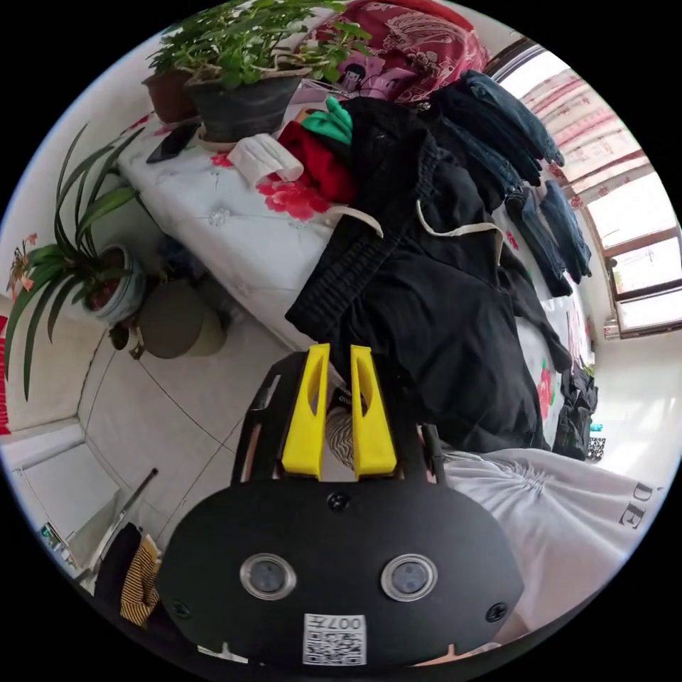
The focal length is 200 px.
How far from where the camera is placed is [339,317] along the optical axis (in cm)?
21.3

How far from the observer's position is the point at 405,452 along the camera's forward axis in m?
0.065

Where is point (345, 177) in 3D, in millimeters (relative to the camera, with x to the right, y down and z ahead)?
(4, -265, 244)

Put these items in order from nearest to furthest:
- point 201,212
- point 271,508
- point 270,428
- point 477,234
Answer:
point 271,508, point 270,428, point 201,212, point 477,234

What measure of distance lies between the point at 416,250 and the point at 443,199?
0.140 metres

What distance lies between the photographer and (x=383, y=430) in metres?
0.073

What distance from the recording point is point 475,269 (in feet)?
0.992

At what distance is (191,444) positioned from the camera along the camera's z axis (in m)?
0.798

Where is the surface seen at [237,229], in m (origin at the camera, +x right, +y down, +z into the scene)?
(-0.143, -0.161, 0.220)

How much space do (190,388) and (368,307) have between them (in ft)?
3.492

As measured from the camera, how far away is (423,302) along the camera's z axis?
241mm

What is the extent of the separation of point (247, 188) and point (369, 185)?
7.21 inches

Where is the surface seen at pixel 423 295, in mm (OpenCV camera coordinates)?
(104, -67, 242)

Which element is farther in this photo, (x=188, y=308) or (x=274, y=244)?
(x=188, y=308)

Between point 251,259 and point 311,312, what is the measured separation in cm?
11.9

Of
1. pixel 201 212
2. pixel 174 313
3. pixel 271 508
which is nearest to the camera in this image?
pixel 271 508

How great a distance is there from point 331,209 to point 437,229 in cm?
17.8

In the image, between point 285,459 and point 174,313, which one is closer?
point 285,459

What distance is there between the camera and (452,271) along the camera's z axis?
0.901 feet

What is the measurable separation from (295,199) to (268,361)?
86.6cm

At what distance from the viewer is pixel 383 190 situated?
0.221 m

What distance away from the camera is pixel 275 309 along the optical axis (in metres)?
0.255

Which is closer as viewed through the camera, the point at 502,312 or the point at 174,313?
the point at 502,312
